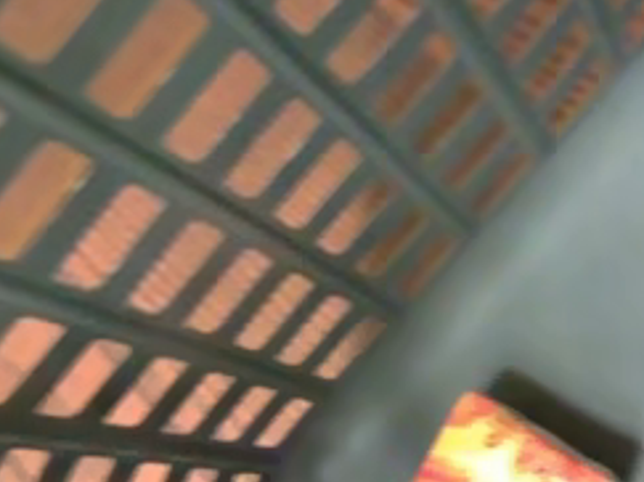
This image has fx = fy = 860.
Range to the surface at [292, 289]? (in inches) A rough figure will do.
about 10 in

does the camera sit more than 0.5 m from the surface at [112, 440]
no

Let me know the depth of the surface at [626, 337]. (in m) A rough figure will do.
about 0.27 m

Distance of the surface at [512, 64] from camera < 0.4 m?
yes

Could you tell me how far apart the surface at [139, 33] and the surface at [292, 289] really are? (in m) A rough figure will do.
about 0.10 m

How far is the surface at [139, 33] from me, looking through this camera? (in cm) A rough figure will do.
about 16 cm

